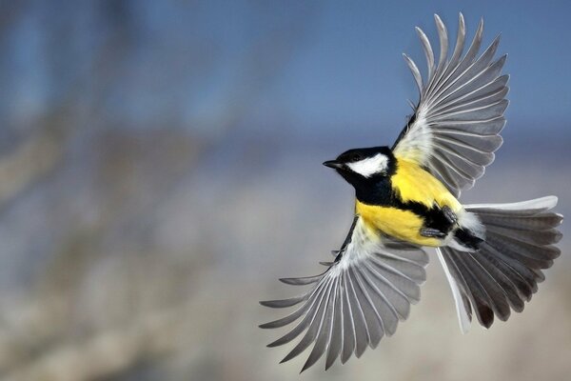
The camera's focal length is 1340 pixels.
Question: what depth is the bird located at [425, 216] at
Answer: 71.7 cm.

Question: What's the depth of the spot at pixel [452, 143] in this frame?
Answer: 73.7 cm.

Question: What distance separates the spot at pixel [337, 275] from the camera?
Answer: 79.3 cm.

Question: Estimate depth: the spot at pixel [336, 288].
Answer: 79.6 cm.

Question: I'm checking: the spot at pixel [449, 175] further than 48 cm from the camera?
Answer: Yes.

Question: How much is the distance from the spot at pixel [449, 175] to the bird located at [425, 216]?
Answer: 3.5 cm.

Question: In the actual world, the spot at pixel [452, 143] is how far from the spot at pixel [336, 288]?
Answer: 12.0 cm.

